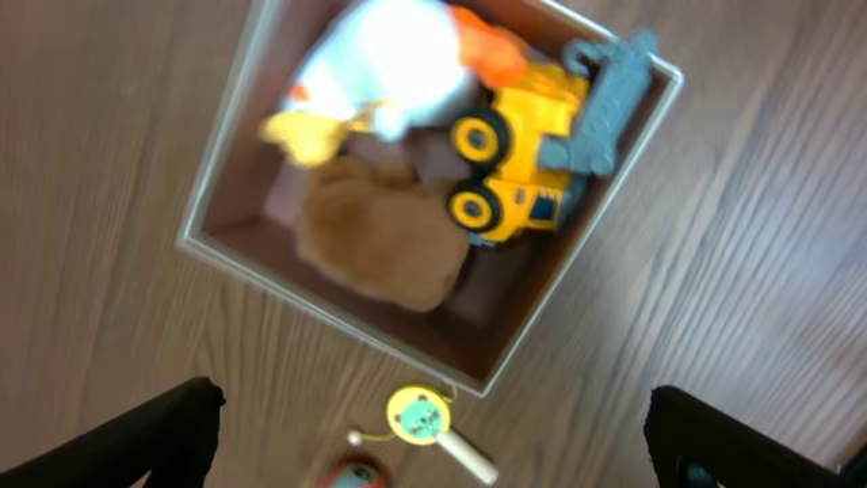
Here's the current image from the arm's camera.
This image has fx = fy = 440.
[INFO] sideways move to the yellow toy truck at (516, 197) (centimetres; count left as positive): -4.4
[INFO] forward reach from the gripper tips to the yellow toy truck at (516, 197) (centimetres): 15.3
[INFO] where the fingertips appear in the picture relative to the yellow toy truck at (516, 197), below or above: below
